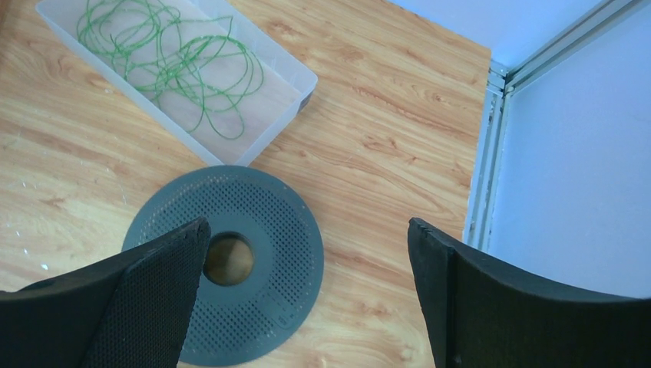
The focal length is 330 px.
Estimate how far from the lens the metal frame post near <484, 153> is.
22.2 inches
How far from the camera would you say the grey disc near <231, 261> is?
15.6 inches
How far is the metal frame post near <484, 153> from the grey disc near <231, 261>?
17.6 inches
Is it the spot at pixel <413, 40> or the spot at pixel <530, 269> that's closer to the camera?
the spot at pixel <530, 269>
